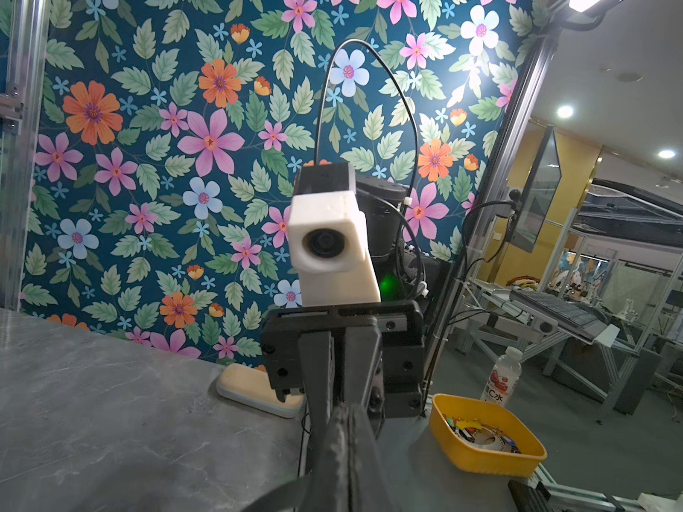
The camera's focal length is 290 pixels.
> Would you mind estimating how wide the yellow tray at (474, 459) is?
~25.5 cm
